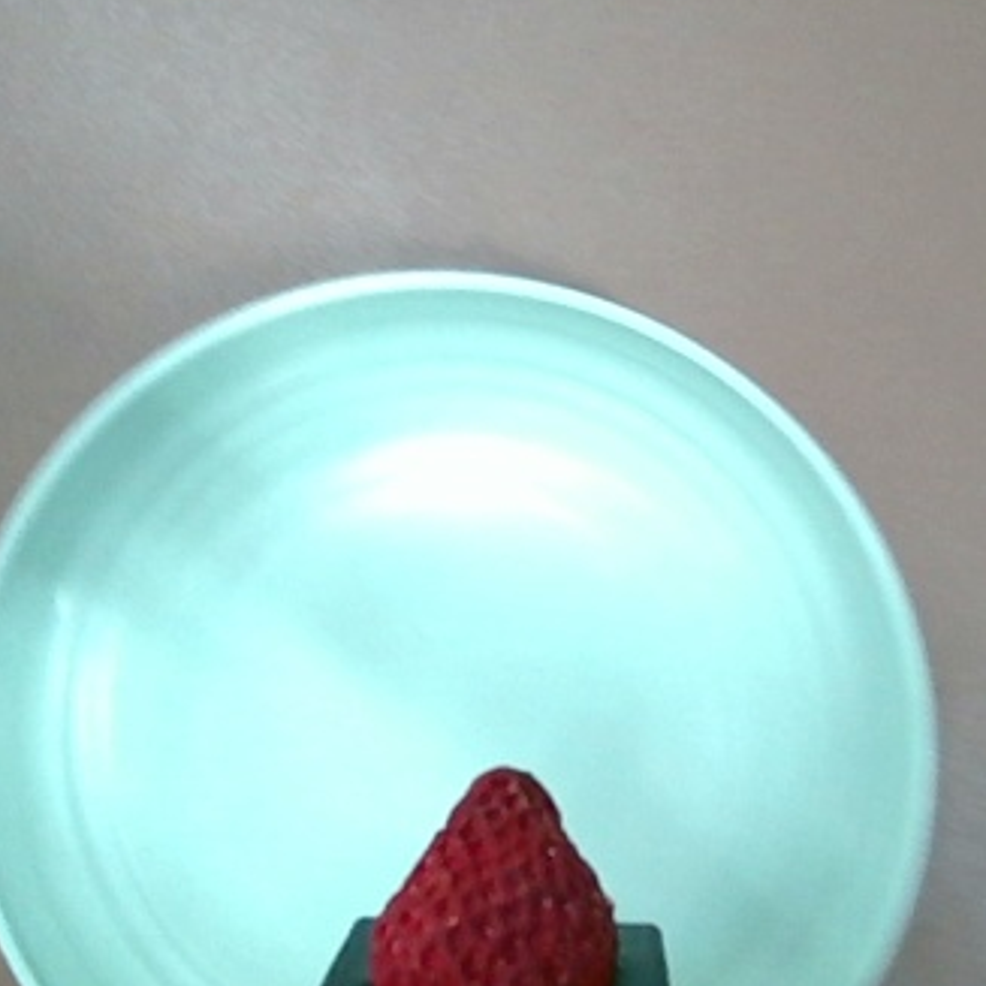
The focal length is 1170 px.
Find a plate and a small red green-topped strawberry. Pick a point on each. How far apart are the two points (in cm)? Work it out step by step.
Plate: at (402, 535), depth ≈ 25.3 cm
Small red green-topped strawberry: at (496, 942), depth ≈ 13.1 cm
Offset across the image ≈ 5.9 cm
Depth offset = 25.3 - 13.1 = 12.2 cm
Total distance = sqrt(offset across the image^2 + depth offset^2) = sqrt(5.9^2 + 12.2^2) = 13.6 cm
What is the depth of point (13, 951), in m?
0.240
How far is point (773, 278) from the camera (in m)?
0.252
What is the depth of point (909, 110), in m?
0.248
